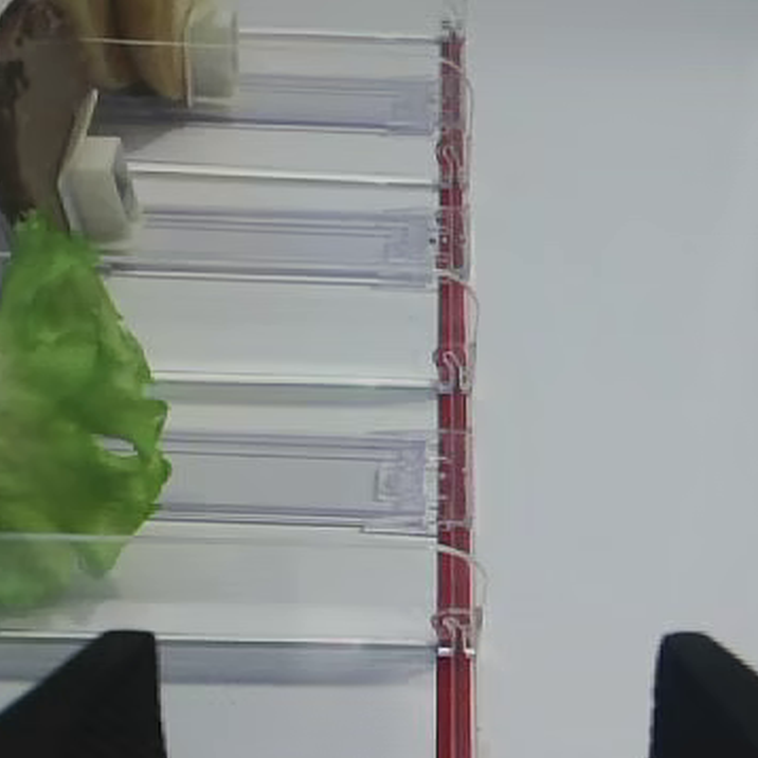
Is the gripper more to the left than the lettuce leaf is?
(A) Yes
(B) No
B
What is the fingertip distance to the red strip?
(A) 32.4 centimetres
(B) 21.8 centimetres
B
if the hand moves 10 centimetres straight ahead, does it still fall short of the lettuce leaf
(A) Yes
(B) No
A
